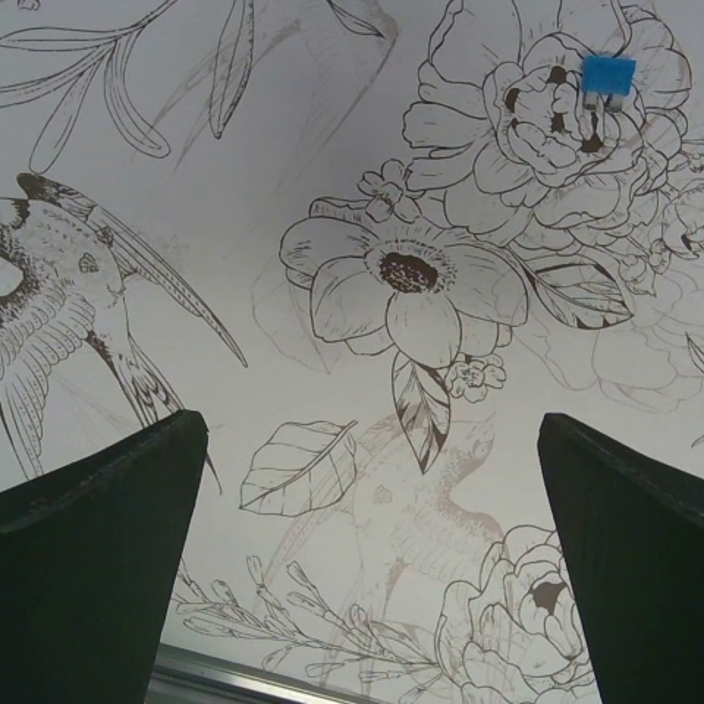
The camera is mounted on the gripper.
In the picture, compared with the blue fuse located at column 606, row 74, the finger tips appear lower.
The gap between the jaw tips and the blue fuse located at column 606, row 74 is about 16.7 centimeters.
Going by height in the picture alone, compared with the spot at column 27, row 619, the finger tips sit higher.
